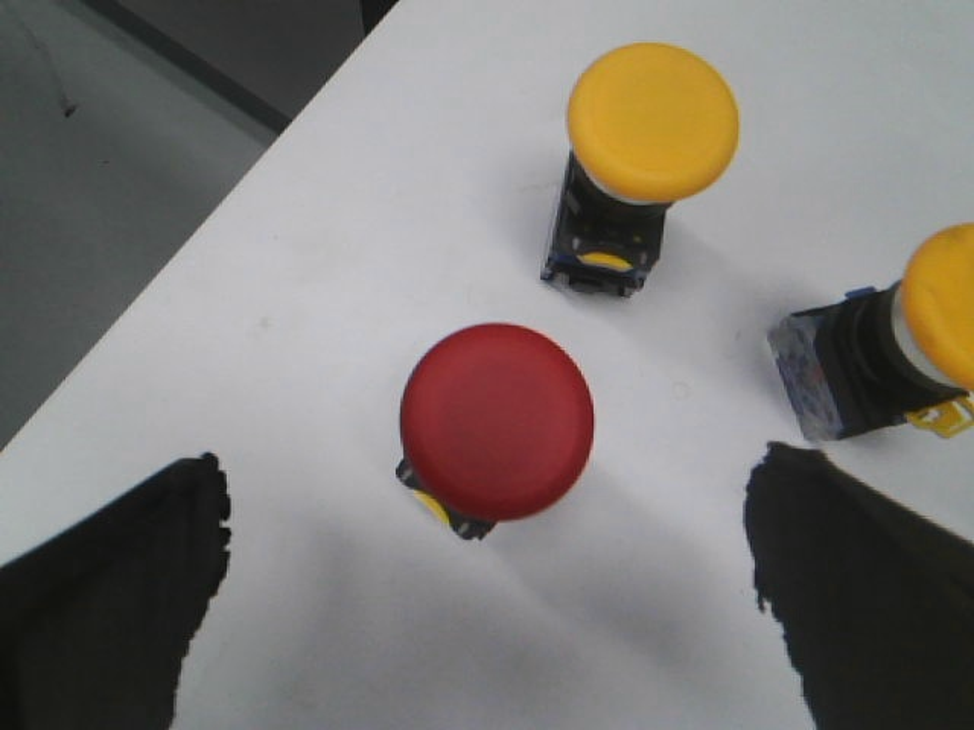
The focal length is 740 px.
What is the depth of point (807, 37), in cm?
26.5
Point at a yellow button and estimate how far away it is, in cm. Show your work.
Location: (650, 110)
Opposite edges: (568, 122), (737, 122)
Span in the image = 737 - 568 = 169 px
Actual span ≈ 3.7 cm
Depth = focal length · actual span / span in the image = 740 · 3.7 / 169 = 16.2 cm
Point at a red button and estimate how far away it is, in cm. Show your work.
Location: (495, 414)
Opposite edges: (496, 324), (496, 519)
Span in the image = 519 - 324 = 195 px
Actual span ≈ 3.8 cm
Depth = focal length · actual span / span in the image = 740 · 3.8 / 195 = 14.4 cm
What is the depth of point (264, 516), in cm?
20.8
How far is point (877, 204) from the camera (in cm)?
24.7
